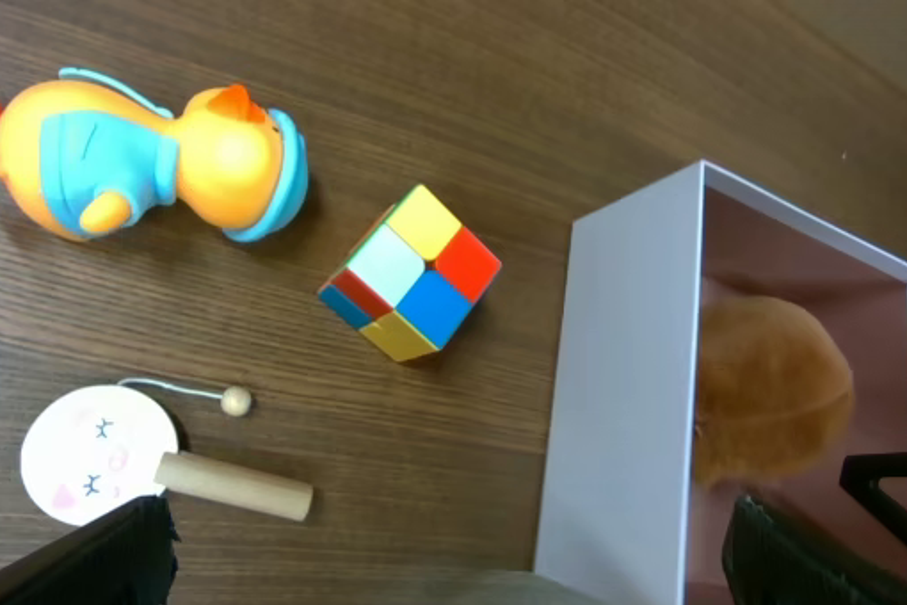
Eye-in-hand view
How far left/right must the TCP travel to sit in line with the small orange toy seen at 96,159, in centimeters?
=> 11.5 cm to the left.
How far left/right must the TCP travel to sit in line with the wooden handle seen at 226,483, in centimeters?
=> 8.5 cm to the left.
Is the gripper lined up with the colourful puzzle cube seen at 411,282 to within 5 cm?
=> Yep.
The small orange toy seen at 96,159 - up or down from the gripper axis in the wrist image?
=> Up.
How far are you from the brown plush seen at 776,376? Measure from the fingertips. Give it in centimeters.
=> 25.4 cm.
